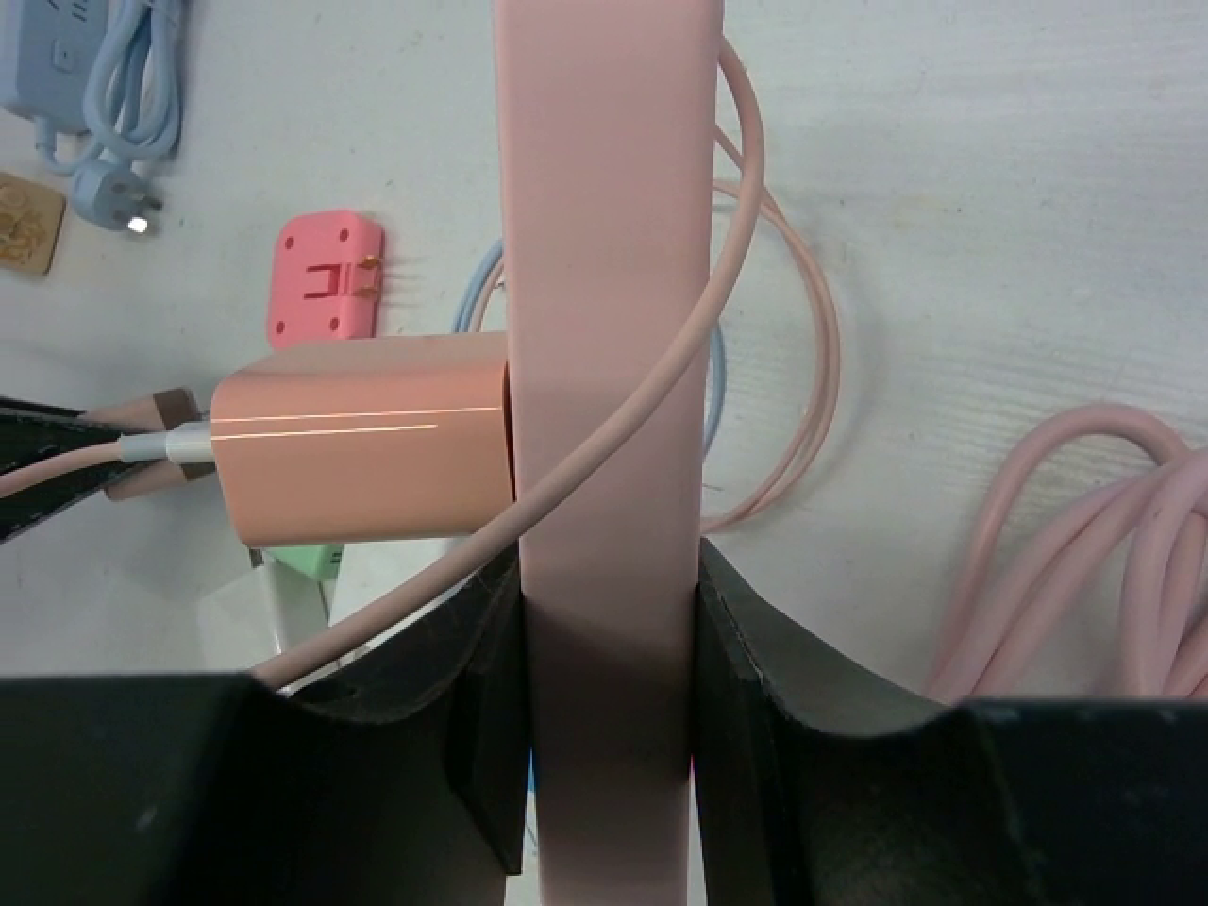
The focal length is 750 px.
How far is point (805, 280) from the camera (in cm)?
24.2
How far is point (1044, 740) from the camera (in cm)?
3.2
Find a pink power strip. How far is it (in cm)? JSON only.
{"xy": [325, 293], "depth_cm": 32.8}
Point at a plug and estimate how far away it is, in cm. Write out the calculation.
Position in the image: (110, 197)
Edge pixels: (100, 226), (129, 168)
Size in pixels = √((129 - 100)² + (226 - 168)²) = 65 px
Actual size ≈ 3.6 cm
Distance = focal length × actual size / size in pixels = 750 × 3.6 / 65 = 41.5 cm
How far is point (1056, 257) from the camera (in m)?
0.209
